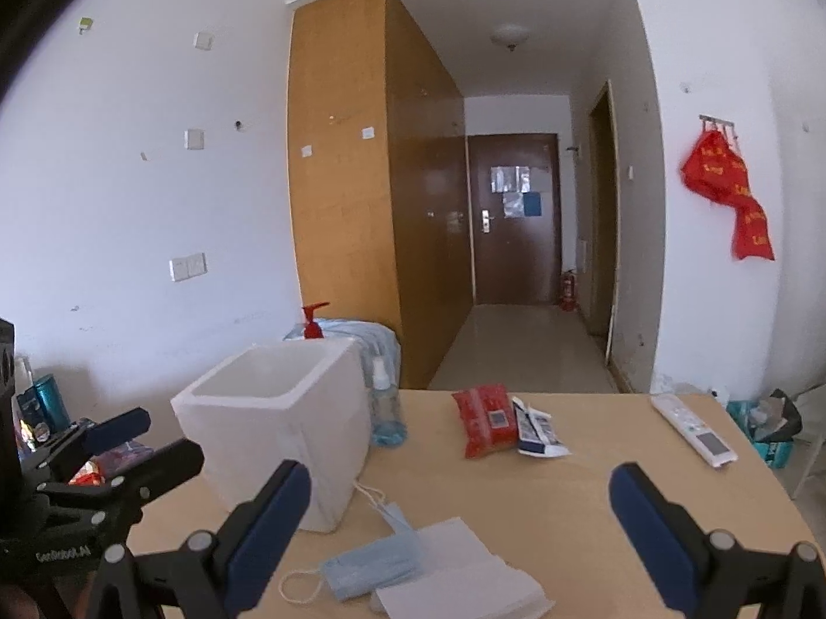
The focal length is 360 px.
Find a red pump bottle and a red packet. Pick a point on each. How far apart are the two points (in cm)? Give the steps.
Red pump bottle: at (311, 325), depth ≈ 47.0 cm
Red packet: at (484, 422), depth ≈ 46.5 cm
Offset across the image ≈ 27.2 cm
Depth offset = 47.0 − 46.5 = 0.5 cm
Straight-line distance = √(offset across the image² + depth offset²) = √(27.2² + 0.5²) = 27.2 cm
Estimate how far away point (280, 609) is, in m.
0.237
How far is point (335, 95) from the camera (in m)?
1.371
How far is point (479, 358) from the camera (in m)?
2.697
